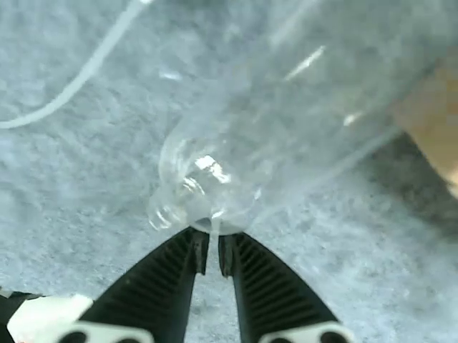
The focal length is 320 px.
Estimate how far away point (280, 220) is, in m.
0.140
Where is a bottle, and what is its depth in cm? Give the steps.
Pixel: (298, 112)
Edge pixels: (250, 57), (352, 164)
Size in the image = √((352 − 250)² + (164 − 57)²) = 148 px
True size ≈ 5.4 cm
Depth = focal length × true size ÷ size in the image = 320 × 5.4 ÷ 148 = 11.7 cm
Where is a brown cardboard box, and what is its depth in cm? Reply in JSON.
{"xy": [426, 113], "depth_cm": 8.9}
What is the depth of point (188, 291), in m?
0.104
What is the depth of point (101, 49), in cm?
11.2
